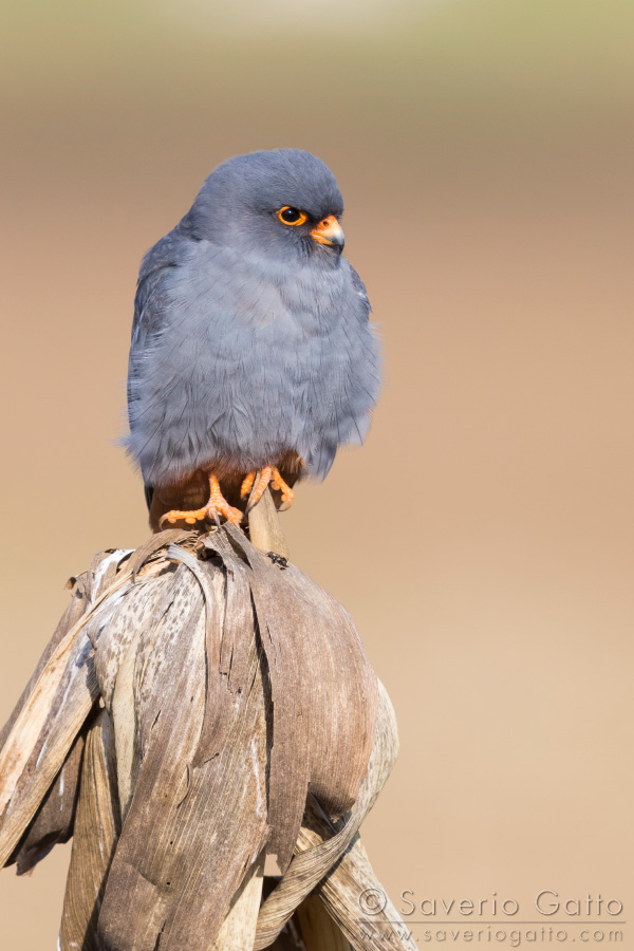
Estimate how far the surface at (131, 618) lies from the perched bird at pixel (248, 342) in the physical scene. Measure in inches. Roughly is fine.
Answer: 8
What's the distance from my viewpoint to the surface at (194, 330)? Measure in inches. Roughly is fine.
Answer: 26
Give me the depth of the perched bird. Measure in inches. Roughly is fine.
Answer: 26
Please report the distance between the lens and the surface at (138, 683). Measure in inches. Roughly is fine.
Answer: 19
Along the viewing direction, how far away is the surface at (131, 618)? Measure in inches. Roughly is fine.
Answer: 19
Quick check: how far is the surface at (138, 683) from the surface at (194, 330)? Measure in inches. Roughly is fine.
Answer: 9
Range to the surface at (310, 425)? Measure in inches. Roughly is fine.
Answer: 26
